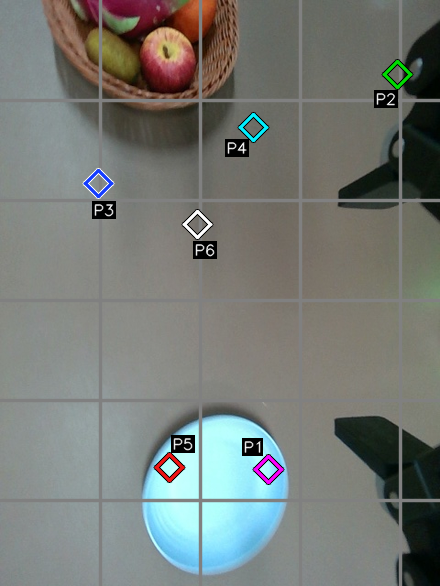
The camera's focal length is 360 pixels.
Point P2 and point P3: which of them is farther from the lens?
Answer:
point P2
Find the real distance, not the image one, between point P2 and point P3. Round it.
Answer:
56 centimeters
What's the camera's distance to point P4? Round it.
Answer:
54 centimeters
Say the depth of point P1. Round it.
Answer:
50 centimeters
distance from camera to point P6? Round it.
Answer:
51 centimeters
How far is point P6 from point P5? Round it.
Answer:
33 centimeters
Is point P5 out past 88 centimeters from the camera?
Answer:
no
